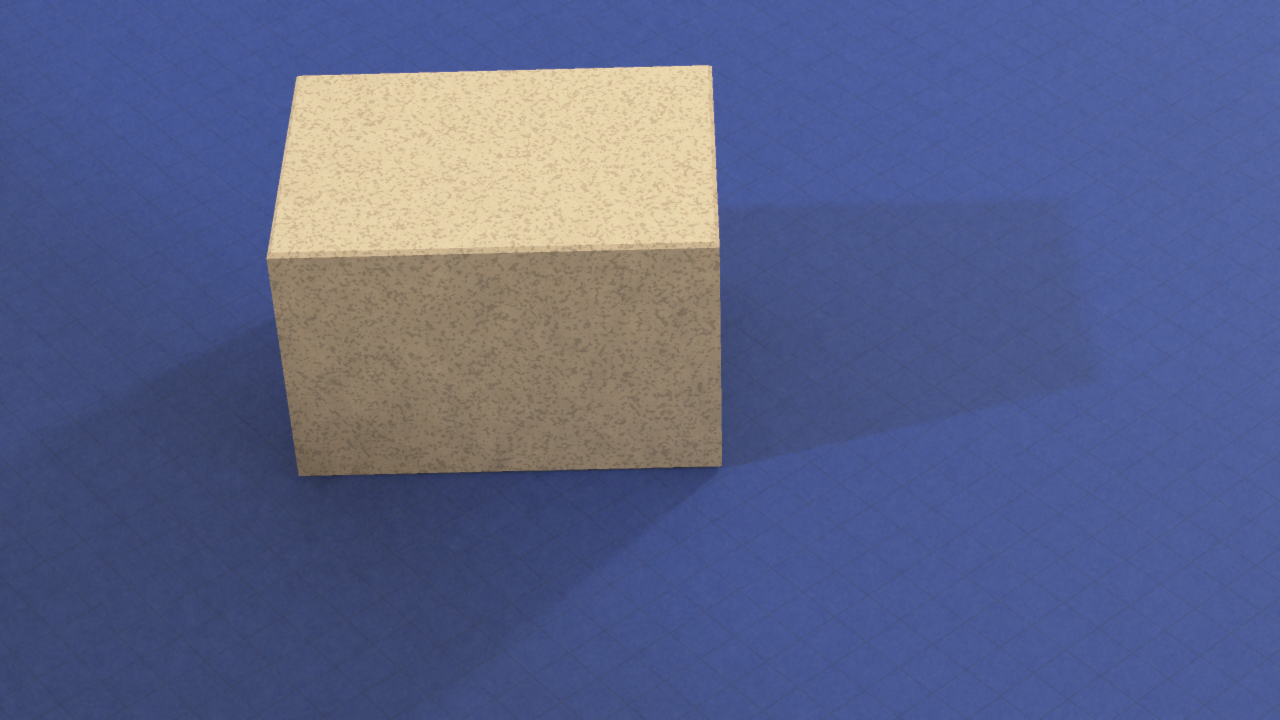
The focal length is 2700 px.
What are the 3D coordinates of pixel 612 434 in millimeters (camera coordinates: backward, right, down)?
(-528, -5, 15)

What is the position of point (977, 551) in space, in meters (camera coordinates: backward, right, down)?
(-0.515, 0.064, 0.036)

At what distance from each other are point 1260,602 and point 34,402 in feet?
0.815

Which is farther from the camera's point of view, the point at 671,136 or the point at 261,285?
the point at 261,285

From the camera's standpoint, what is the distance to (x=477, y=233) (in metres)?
0.503

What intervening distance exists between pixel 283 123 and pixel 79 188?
50 millimetres

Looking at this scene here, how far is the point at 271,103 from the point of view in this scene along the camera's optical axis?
2.087 feet

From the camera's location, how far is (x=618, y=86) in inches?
21.20

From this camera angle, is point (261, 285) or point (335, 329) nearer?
point (335, 329)

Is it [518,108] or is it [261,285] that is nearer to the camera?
[518,108]

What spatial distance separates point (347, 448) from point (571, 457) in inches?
1.73

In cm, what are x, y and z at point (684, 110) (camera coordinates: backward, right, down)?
(-53.1, 0.9, -4.9)

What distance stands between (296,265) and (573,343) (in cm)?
5.4

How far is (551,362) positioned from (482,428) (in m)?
0.022

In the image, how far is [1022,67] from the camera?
0.639 metres

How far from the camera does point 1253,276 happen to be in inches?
22.68

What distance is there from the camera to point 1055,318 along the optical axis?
1.861ft

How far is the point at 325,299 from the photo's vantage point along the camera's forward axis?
1.661ft

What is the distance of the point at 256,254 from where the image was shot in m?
0.592

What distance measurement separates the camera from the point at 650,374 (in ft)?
1.701

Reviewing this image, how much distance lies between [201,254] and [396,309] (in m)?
0.099
